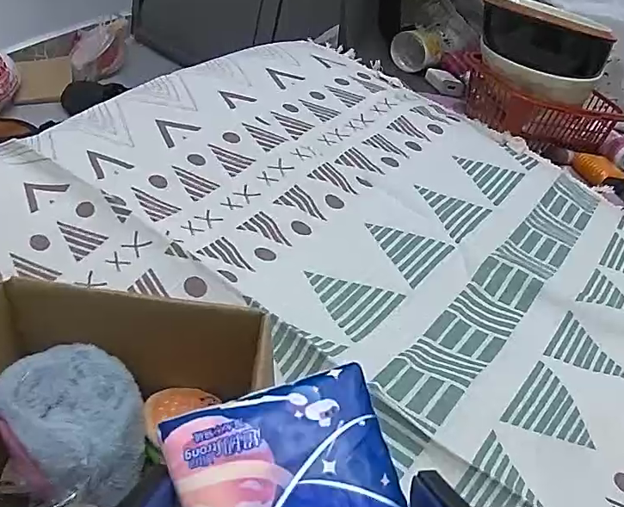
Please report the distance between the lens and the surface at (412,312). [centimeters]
48 cm
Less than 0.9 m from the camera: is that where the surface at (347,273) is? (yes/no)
yes
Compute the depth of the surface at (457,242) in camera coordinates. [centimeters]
55 cm
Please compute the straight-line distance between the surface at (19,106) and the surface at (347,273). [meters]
1.17 m
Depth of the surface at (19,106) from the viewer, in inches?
53 in
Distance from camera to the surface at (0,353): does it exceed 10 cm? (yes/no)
yes
